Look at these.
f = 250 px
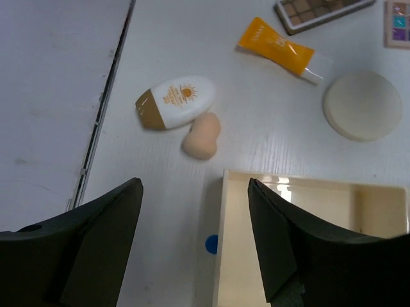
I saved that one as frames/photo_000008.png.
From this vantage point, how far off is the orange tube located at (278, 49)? The distance between the lens and the orange tube located at (278, 49) is 30.3 centimeters.
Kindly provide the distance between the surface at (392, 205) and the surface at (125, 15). A straight line from the surface at (392, 205) to the surface at (125, 15) would be 39.2 centimeters long.
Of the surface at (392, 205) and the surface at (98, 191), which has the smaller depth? In this photo, of the surface at (392, 205) and the surface at (98, 191), the one closer to the camera is the surface at (392, 205).
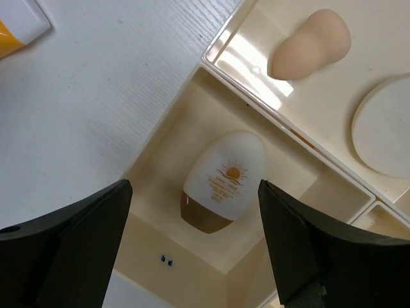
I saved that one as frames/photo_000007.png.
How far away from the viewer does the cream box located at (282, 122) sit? The distance between the lens and the cream box located at (282, 122) is 15.8 centimeters.
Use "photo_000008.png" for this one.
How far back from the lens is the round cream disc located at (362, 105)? The range from the camera to the round cream disc located at (362, 105) is 30.5 centimeters.
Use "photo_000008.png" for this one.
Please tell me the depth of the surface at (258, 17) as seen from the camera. Along the camera's viewing axis, the surface at (258, 17) is 33.9 centimeters out.
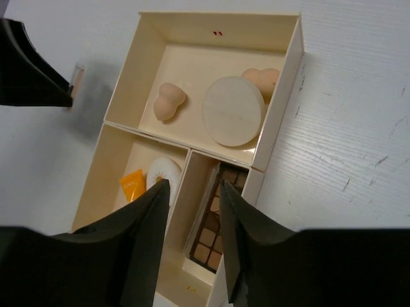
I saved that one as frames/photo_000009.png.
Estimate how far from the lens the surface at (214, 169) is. In this image, the depth of the surface at (214, 169) is roughly 32.8 centimeters.
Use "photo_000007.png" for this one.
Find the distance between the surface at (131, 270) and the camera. The z-distance from the camera to the surface at (131, 270) is 20.2 centimeters.
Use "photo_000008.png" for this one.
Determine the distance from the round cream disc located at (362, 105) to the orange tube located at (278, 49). The segment joining the round cream disc located at (362, 105) and the orange tube located at (278, 49) has a length of 12.4 centimeters.
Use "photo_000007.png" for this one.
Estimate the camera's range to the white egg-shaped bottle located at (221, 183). The image puts the white egg-shaped bottle located at (221, 183) at a depth of 21.5 centimeters.
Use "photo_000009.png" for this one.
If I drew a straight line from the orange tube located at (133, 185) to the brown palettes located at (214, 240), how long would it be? The actual distance between the orange tube located at (133, 185) and the brown palettes located at (214, 240) is close to 14.4 centimeters.
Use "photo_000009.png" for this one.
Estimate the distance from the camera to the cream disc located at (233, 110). The cream disc located at (233, 110) has a depth from the camera of 31.1 centimeters.
